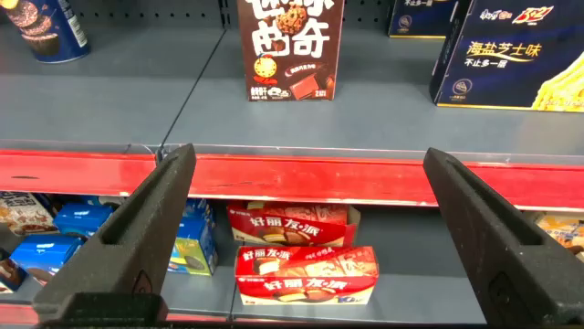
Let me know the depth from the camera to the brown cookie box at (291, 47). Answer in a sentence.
The camera is 29.1 centimetres from the brown cookie box at (291, 47).
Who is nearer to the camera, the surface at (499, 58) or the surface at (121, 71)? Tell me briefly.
Looks like the surface at (499, 58).
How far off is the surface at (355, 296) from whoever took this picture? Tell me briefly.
Estimated at 54.7 centimetres.
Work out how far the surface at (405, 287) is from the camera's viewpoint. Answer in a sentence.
I'd say 58.5 centimetres.
